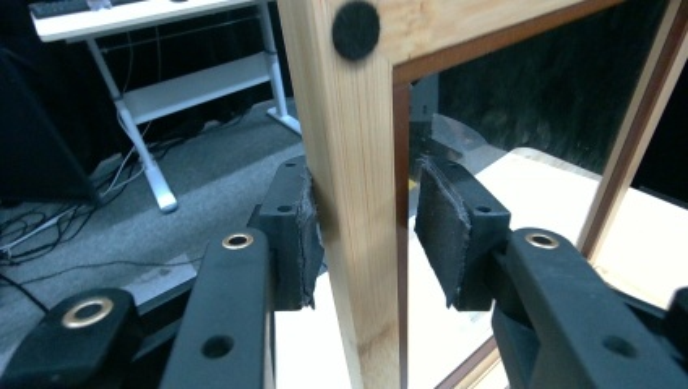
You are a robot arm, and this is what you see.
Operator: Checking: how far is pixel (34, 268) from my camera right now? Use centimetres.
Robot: 129.6
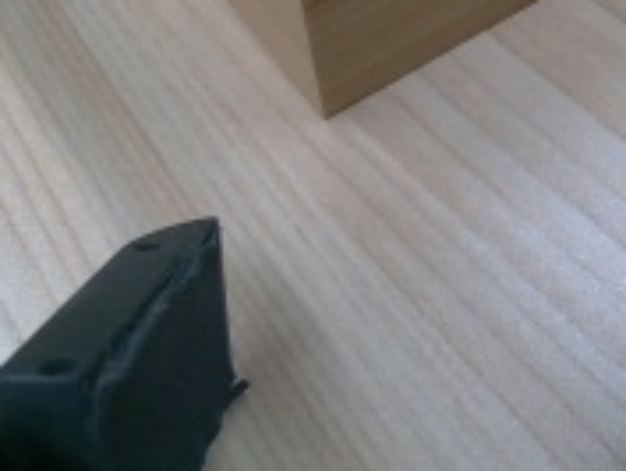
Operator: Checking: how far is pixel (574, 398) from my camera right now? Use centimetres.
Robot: 9.8
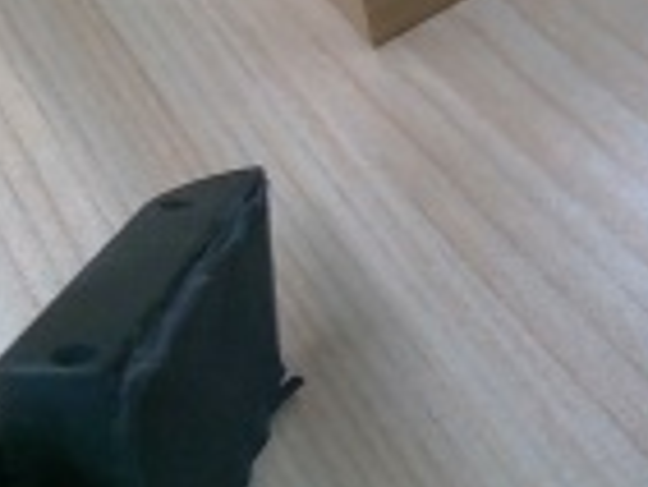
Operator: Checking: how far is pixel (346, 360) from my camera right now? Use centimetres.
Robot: 10.7
